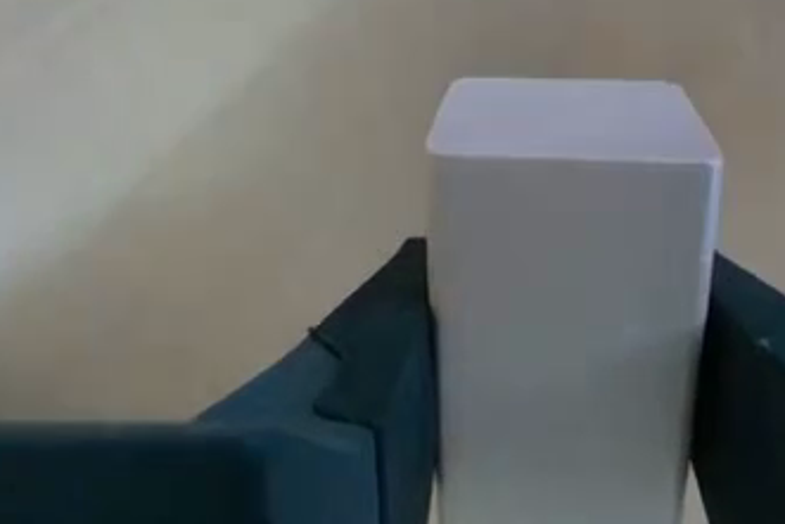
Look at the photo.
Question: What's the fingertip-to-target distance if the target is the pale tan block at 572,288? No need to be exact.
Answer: About 30 millimetres.

